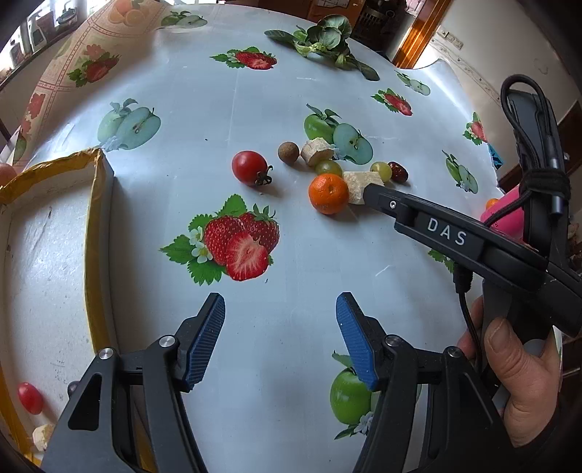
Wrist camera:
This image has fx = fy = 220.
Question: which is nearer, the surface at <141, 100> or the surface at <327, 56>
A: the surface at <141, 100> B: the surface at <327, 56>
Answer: A

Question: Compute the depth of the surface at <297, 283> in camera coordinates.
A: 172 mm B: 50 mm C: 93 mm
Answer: A

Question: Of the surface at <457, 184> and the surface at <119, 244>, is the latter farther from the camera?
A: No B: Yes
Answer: A

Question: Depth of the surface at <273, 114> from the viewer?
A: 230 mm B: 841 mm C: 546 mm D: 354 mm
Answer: A

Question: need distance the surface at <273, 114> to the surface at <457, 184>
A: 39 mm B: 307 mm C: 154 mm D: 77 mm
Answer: B

